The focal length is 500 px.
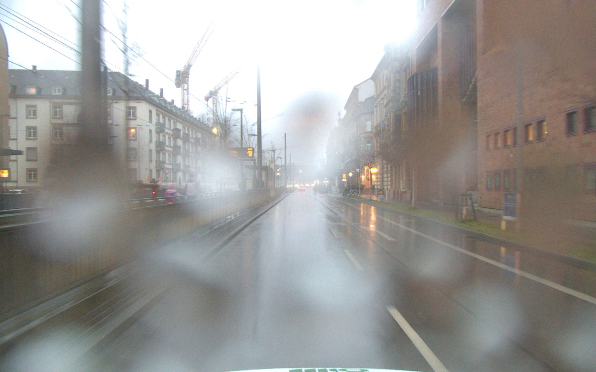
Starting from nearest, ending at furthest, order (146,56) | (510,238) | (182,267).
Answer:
1. (182,267)
2. (146,56)
3. (510,238)

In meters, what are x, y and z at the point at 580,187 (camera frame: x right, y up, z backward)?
(9.96, -0.16, -17.95)

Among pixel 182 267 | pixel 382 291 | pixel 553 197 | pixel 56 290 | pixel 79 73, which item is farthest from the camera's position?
pixel 553 197

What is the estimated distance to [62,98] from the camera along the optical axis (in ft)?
258

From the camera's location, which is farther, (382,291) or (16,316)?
(382,291)

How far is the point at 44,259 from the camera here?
15.3 feet

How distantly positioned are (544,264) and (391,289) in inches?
617

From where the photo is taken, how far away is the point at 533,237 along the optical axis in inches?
583

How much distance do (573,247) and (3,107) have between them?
199 feet

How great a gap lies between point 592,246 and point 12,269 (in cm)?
1218

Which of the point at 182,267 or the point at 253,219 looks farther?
the point at 253,219

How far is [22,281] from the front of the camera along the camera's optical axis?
14.1 ft

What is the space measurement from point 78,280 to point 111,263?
0.94 metres

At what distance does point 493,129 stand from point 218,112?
47.6 ft

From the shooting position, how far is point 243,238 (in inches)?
559

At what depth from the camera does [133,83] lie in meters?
9.76

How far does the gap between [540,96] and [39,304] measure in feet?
69.1

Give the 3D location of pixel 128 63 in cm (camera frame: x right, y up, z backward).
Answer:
(-327, 214, -943)

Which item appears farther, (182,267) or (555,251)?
(555,251)

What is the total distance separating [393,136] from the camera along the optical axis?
49.7 metres

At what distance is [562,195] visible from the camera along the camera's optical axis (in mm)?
19301

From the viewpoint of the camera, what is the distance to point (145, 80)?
954 cm

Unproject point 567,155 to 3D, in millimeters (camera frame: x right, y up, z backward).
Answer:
(9945, 988, -18836)
